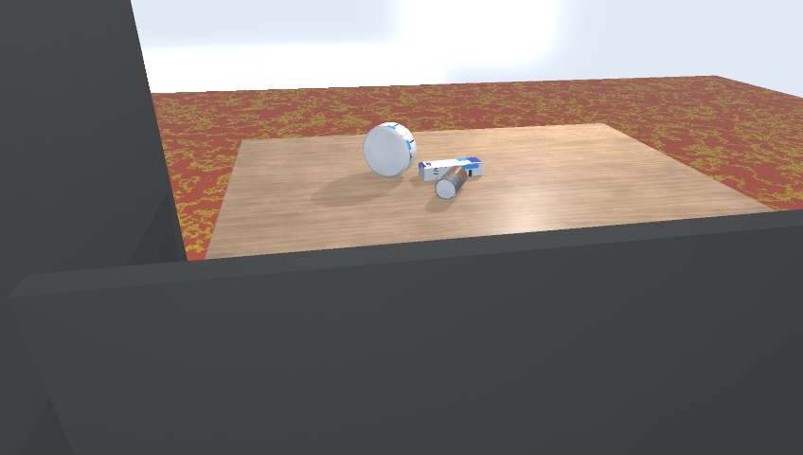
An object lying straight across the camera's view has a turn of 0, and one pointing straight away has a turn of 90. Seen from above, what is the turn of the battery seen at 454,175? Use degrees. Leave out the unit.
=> 68
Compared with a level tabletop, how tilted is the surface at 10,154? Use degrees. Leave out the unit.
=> 90
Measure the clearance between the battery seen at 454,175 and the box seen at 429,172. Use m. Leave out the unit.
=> 0.017
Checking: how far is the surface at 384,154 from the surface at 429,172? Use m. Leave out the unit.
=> 0.077
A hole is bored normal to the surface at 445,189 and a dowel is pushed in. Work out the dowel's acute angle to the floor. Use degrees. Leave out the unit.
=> 0
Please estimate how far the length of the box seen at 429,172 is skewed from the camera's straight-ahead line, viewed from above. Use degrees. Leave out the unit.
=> 73
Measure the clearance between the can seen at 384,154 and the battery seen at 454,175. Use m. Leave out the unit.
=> 0.059
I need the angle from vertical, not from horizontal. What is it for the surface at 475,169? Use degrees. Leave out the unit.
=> 1
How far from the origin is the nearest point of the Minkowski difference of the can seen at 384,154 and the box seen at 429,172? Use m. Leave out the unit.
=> 0.009
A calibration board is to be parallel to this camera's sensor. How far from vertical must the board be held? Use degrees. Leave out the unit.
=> 27
